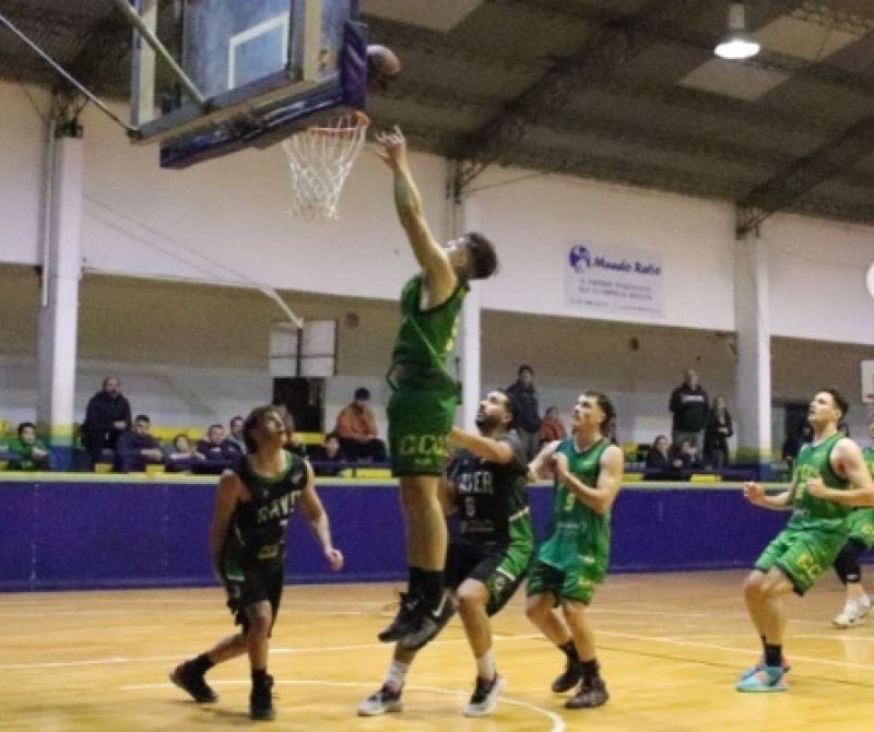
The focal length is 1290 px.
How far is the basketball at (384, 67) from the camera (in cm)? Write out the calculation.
Edges: (380, 43), (380, 91)
Actual size ~ 23.5 cm
Apparent size = 91 - 43 = 48 px
Distance from the camera = focal length * actual size / apparent size = 1290 * 23.5 / 48 = 631.6 cm
